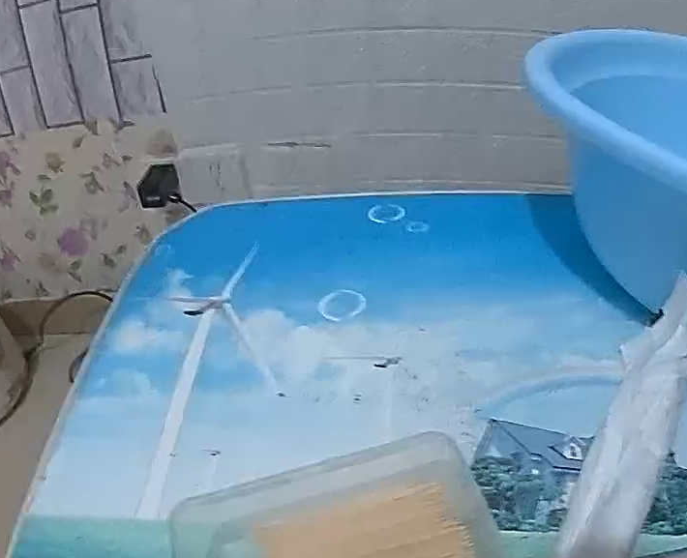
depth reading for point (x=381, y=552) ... 17.1 cm
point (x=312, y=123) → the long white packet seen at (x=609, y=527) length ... 75.3 cm
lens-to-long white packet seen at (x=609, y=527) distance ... 13.7 cm
